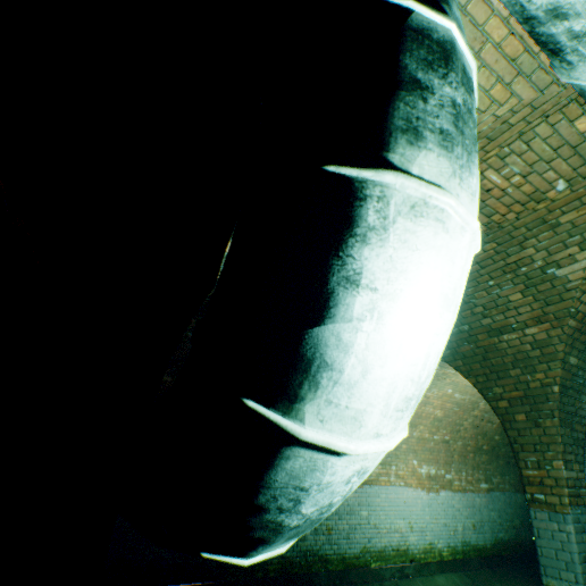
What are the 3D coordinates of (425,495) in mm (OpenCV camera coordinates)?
(3518, 5322, 8972)

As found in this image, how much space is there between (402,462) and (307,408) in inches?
379

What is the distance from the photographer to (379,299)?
0.70m

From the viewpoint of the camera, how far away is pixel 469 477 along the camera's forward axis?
32.7 ft

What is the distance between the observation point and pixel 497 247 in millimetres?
3694

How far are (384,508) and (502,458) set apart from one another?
17.1 ft

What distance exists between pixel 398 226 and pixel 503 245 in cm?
358

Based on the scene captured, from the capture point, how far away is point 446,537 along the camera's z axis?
886 centimetres

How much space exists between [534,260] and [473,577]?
908cm

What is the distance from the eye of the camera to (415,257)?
0.71 metres

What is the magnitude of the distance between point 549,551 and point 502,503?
837 cm

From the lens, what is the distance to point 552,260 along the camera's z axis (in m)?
3.54

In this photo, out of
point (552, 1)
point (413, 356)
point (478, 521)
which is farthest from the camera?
point (478, 521)

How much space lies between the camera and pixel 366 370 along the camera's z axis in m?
0.71

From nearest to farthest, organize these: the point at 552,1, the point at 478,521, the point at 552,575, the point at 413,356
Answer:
1. the point at 413,356
2. the point at 552,1
3. the point at 552,575
4. the point at 478,521

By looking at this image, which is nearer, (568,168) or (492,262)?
(568,168)

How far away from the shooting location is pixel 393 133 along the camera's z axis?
0.74 meters

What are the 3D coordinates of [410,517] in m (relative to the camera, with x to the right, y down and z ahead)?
(2.98, 5.60, 8.52)

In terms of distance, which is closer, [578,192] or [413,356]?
[413,356]

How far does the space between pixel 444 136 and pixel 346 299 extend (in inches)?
16.1

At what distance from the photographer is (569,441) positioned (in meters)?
4.01

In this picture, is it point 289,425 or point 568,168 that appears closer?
point 289,425

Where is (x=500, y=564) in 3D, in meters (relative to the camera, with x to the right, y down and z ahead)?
(5.86, 7.63, 9.32)
